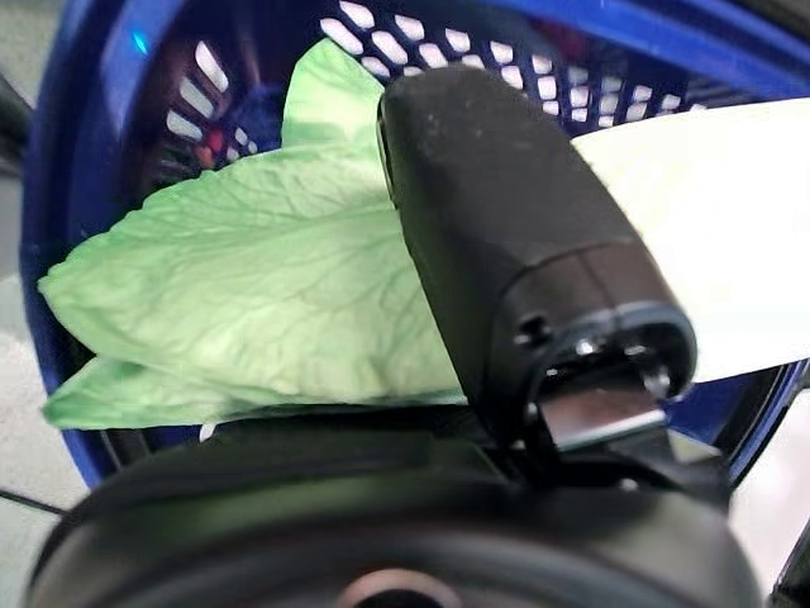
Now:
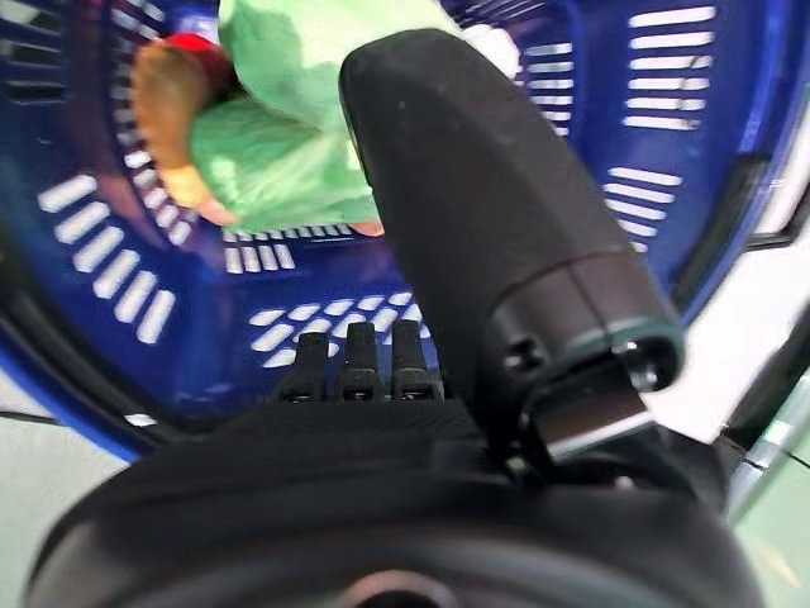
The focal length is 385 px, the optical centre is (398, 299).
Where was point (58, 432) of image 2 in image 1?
hidden
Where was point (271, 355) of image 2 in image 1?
hidden
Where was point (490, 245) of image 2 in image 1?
on the gripper
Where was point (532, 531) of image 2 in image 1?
on the gripper
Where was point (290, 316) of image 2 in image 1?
hidden
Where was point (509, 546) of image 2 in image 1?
on the gripper
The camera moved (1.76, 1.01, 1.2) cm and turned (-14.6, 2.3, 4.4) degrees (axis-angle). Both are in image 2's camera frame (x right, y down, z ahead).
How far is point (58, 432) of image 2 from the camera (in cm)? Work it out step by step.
Match in image 1: hidden, so can't triangulate
Depth ≈ 41.0 cm
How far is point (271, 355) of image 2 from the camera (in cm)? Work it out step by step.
Match in image 1: hidden, so can't triangulate
Depth ≈ 23.9 cm
